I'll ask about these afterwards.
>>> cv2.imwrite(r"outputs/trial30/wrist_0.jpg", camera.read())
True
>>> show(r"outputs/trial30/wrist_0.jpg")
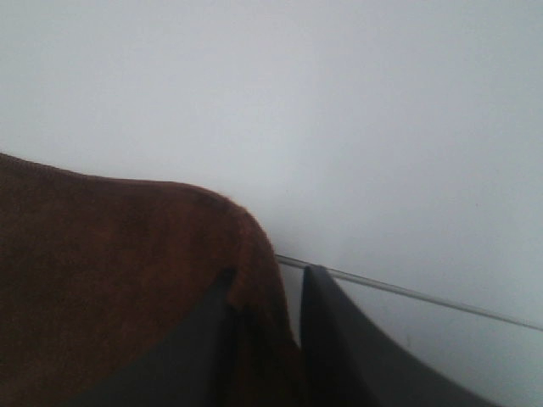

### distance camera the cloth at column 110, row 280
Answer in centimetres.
Depth: 19.7 cm.

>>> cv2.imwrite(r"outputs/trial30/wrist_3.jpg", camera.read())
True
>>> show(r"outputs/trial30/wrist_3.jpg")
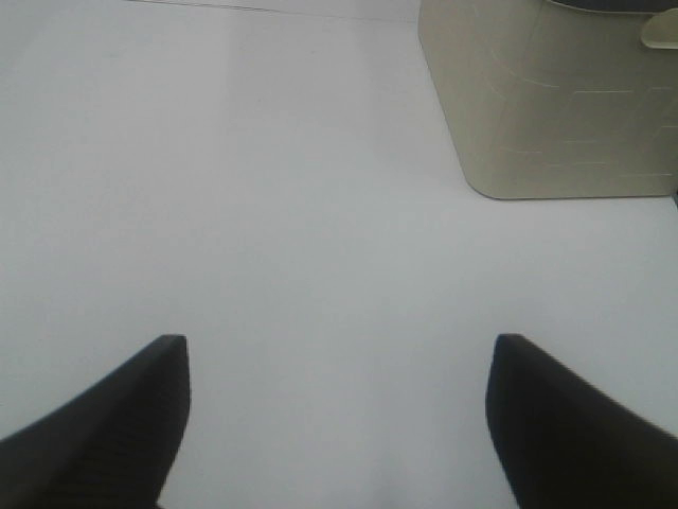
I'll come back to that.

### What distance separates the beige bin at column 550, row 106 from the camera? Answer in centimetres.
Around 39.1 cm.

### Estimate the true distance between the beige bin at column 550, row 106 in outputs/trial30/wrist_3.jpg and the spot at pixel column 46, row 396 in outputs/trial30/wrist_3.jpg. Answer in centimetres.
It comes to 39.9 cm.

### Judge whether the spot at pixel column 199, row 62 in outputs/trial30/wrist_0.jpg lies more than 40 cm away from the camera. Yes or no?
no

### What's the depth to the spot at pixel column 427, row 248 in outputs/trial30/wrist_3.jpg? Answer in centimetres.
It's 44.0 cm away.

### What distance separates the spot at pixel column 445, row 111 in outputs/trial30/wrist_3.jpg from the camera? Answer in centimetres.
Somewhere near 54.9 cm.

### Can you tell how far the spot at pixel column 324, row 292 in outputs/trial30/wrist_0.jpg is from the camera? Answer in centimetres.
Its depth is about 9.9 cm.

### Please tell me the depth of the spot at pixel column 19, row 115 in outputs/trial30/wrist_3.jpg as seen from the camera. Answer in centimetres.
Around 51.7 cm.

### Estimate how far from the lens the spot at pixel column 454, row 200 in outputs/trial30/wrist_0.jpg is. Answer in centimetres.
Depth: 21.3 cm.

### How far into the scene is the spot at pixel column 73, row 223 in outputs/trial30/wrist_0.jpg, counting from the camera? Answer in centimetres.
I'd estimate 21.3 cm.

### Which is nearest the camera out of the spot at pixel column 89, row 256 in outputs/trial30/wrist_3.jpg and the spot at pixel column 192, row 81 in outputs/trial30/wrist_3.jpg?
I'd say the spot at pixel column 89, row 256 in outputs/trial30/wrist_3.jpg.

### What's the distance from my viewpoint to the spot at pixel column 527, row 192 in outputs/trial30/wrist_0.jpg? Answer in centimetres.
Approximately 21.6 cm.

